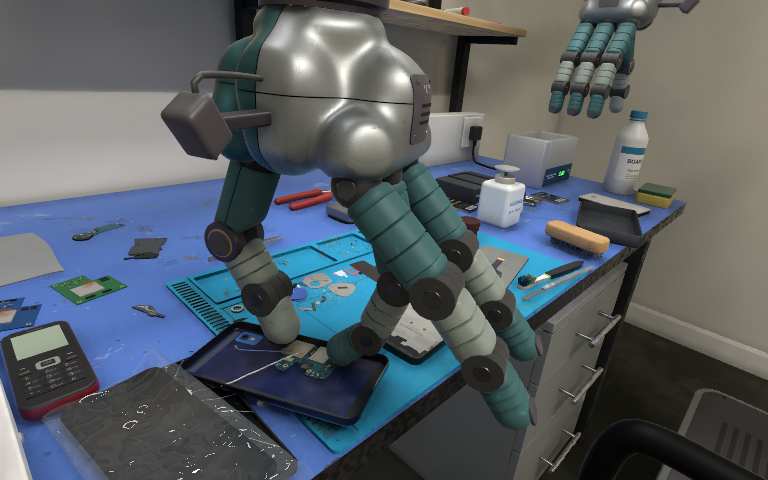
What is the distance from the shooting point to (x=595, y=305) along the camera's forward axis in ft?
3.08

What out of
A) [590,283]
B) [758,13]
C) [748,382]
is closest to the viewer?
[590,283]

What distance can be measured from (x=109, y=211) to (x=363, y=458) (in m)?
0.59

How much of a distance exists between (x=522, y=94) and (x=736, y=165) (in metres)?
0.81

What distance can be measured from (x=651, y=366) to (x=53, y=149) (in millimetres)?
1953

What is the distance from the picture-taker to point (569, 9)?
172.2 centimetres

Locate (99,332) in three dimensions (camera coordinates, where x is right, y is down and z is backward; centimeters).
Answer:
(-26.1, 8.5, -39.0)

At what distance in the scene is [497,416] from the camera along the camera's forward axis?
0.851 feet

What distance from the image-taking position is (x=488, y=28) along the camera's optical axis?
102.6cm

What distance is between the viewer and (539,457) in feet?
3.36

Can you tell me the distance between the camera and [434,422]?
3.439ft

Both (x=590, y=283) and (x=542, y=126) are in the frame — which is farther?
(x=542, y=126)

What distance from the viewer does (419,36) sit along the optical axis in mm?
1175

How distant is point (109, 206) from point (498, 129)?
1339mm

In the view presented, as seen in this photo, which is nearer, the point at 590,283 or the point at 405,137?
the point at 405,137

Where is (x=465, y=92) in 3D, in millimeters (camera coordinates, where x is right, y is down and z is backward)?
(269, -487, -1405)

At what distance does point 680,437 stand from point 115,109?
934mm

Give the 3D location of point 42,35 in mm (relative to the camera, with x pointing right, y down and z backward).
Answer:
(-505, -303, -629)

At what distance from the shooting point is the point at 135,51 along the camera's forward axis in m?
0.72

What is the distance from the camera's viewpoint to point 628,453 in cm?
49.7

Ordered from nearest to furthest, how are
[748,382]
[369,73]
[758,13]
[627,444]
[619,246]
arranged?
[369,73], [627,444], [619,246], [758,13], [748,382]

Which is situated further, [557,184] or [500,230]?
[557,184]

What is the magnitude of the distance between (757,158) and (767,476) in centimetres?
114.3
